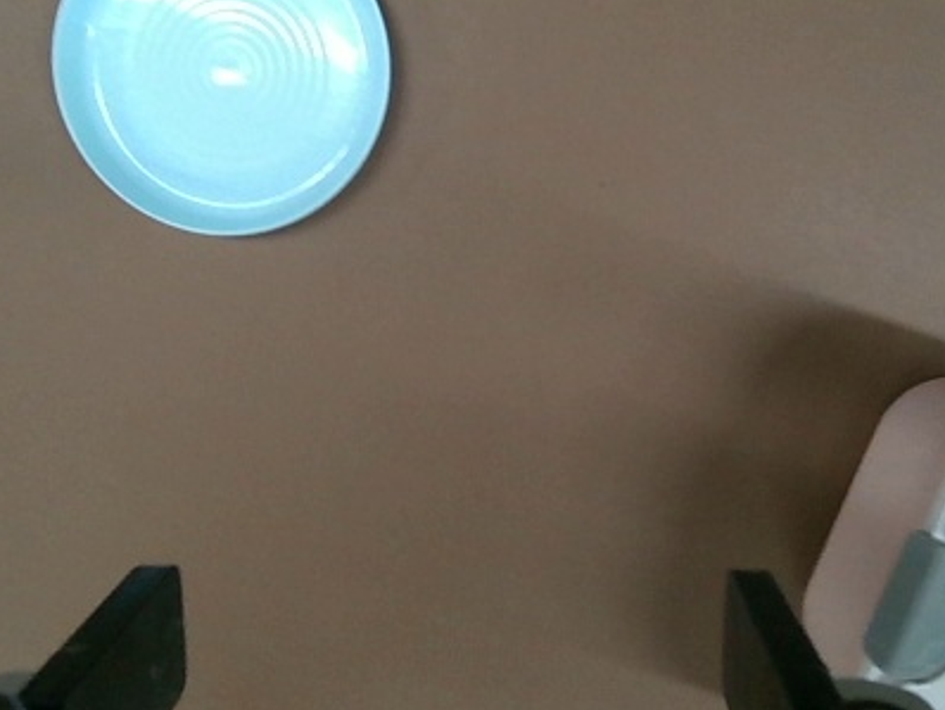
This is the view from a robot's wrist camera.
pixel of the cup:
not in this picture
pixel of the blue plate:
(222, 60)
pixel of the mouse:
not visible
